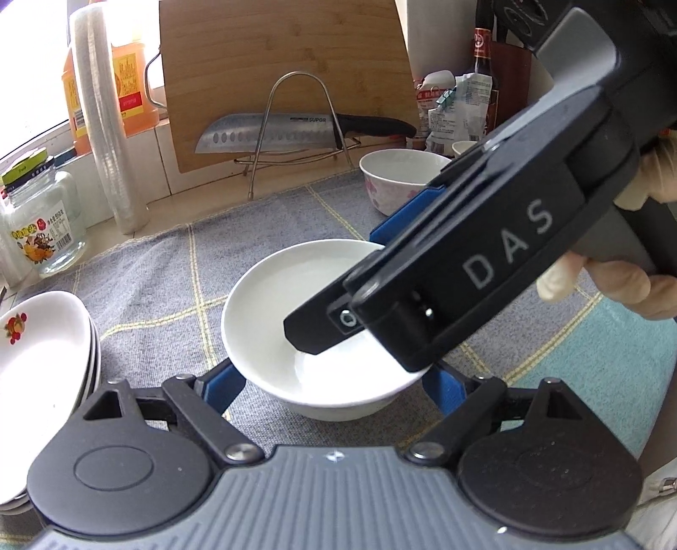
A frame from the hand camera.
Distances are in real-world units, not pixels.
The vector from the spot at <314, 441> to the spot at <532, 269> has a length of 14.3 centimetres.
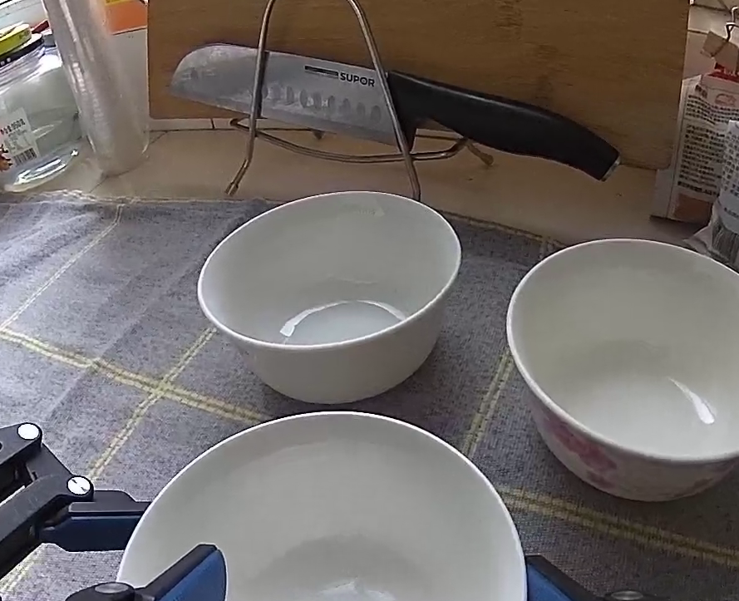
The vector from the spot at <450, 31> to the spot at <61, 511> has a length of 30.3 centimetres.
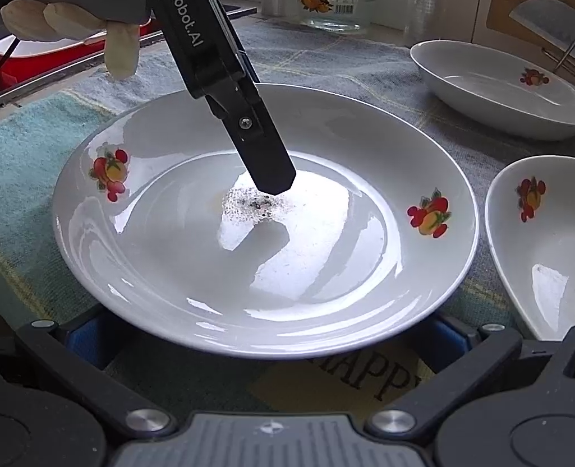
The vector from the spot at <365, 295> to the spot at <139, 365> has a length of 8.5 centimetres.
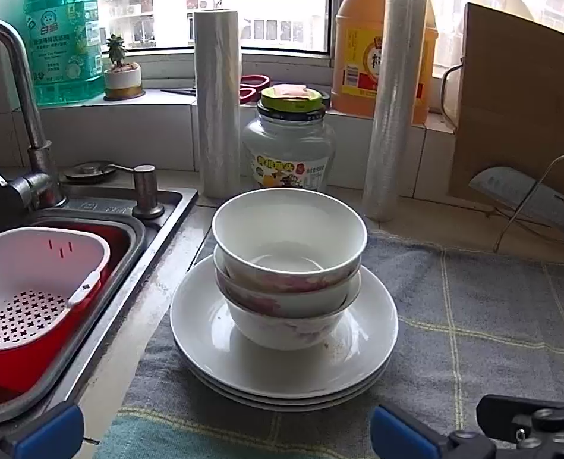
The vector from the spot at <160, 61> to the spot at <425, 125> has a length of 44.1 centimetres.
